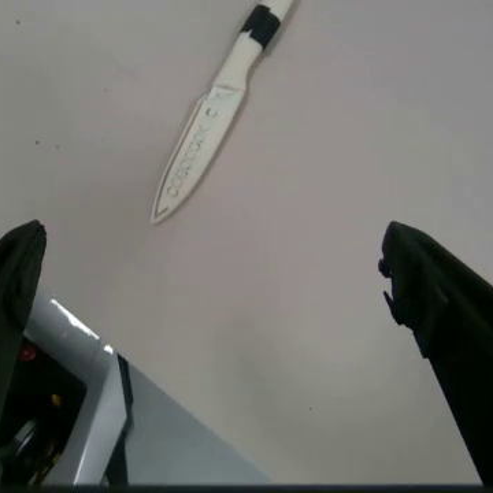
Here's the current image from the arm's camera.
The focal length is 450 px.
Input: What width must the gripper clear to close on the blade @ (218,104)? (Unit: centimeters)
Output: Somewhere near 2.6cm.
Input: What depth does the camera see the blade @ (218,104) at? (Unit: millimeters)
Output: 306mm.
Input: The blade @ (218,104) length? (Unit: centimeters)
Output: Probably 10.4cm.
